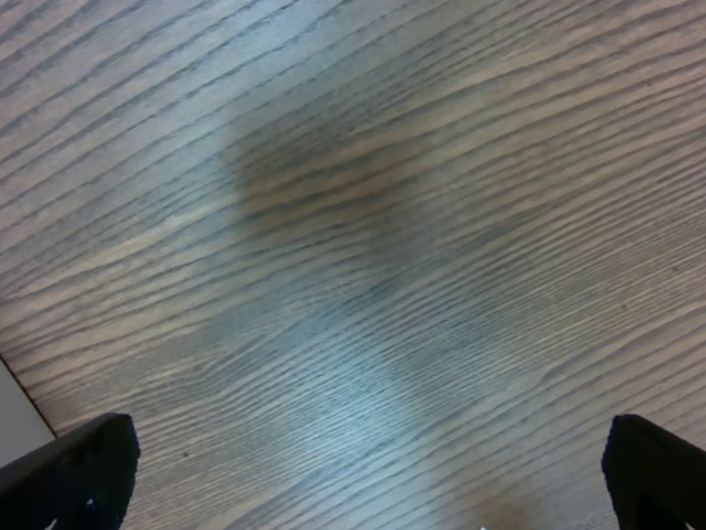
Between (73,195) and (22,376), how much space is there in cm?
10.0

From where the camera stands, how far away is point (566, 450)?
0.296 metres

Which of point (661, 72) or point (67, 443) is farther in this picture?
point (661, 72)

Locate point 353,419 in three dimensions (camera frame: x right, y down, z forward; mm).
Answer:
(1, 86, 276)

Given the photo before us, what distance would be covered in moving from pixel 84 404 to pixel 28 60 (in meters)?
0.166

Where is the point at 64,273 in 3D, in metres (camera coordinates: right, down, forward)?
(-0.136, 0.004, 0.235)

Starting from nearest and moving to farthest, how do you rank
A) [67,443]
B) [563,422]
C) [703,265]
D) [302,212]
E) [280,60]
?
[67,443] < [280,60] < [302,212] < [703,265] < [563,422]

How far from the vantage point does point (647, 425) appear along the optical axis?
8.2cm

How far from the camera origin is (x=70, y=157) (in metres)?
0.219

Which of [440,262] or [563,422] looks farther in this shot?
[563,422]

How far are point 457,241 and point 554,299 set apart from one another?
0.065m

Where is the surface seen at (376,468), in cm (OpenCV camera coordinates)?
(1.4, 11.8, 28.8)

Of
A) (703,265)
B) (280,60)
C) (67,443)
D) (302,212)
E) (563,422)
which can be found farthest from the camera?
(563,422)

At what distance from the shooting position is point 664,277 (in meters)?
0.264

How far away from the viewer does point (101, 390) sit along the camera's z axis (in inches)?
10.10

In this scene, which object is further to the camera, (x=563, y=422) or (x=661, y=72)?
(x=563, y=422)

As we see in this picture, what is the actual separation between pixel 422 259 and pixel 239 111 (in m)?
0.111

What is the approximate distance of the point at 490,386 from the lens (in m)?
0.276

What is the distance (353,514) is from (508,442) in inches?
4.03

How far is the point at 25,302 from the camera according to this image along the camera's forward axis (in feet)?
0.781

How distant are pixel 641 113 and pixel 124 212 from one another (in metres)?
0.250

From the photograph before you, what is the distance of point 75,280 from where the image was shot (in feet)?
0.778

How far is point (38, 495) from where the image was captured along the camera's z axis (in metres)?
0.071
